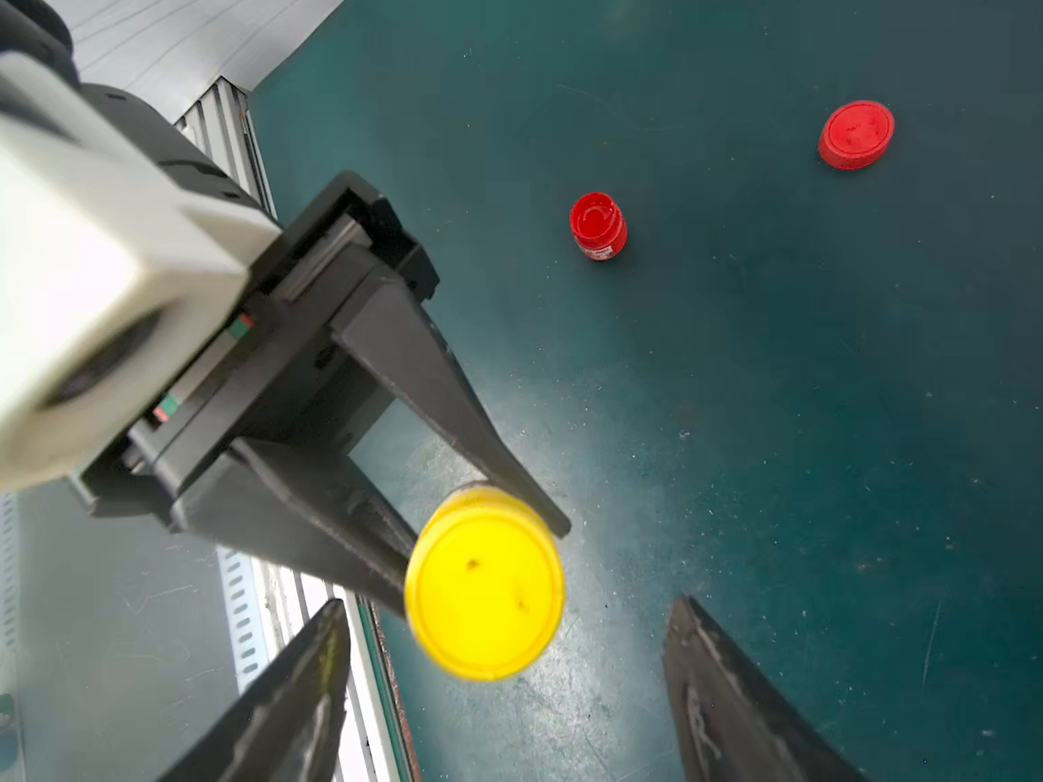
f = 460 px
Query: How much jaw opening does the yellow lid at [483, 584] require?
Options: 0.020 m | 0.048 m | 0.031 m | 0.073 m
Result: 0.031 m
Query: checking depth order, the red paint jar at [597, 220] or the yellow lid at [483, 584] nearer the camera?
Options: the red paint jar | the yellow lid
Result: the yellow lid
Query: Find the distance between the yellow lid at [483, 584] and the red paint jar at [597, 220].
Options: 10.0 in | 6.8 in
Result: 10.0 in
